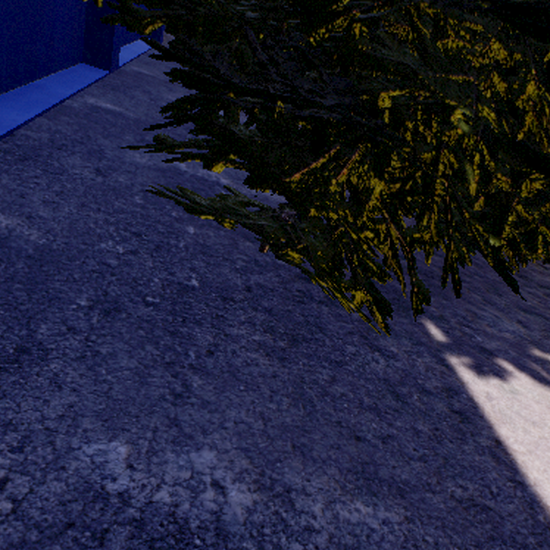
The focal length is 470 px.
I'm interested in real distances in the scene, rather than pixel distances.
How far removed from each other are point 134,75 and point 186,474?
10.6 meters

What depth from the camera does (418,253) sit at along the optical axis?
589cm

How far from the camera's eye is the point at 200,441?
227cm

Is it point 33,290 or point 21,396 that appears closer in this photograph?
point 21,396

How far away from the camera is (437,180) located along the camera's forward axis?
347cm

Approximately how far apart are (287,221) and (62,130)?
4.03 meters

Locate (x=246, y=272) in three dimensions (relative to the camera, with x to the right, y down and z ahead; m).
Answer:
(-0.21, 0.00, 4.05)

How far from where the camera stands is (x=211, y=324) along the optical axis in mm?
3210

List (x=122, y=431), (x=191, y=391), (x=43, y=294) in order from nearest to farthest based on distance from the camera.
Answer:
(x=122, y=431) → (x=191, y=391) → (x=43, y=294)

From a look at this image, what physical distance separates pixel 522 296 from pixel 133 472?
520cm

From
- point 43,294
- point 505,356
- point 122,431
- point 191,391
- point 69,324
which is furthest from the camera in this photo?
point 505,356

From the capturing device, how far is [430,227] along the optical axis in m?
4.42

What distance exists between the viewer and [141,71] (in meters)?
11.9

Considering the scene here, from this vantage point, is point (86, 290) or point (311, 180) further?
point (311, 180)

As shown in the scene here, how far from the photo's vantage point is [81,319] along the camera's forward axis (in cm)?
290

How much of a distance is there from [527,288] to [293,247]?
175 inches

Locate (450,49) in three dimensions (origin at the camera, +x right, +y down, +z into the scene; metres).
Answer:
(1.38, -1.73, 3.67)

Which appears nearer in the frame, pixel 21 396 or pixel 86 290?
pixel 21 396

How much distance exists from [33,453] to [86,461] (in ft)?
0.66

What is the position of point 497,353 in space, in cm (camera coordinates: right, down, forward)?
(202, 71, 398)

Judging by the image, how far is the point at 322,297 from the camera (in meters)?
4.02

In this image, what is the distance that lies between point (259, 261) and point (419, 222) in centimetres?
152

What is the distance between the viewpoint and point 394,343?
3644 mm
